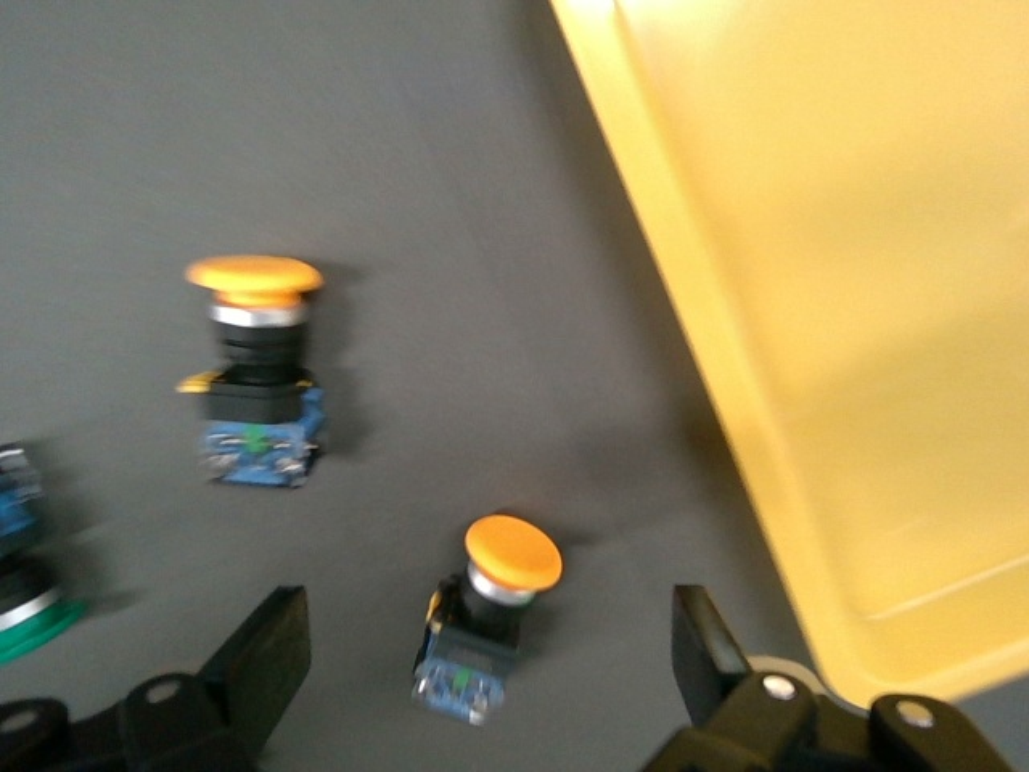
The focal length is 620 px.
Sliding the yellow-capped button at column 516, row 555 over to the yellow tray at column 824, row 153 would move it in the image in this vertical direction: up.
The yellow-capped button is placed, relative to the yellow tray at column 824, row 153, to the left in this shot.
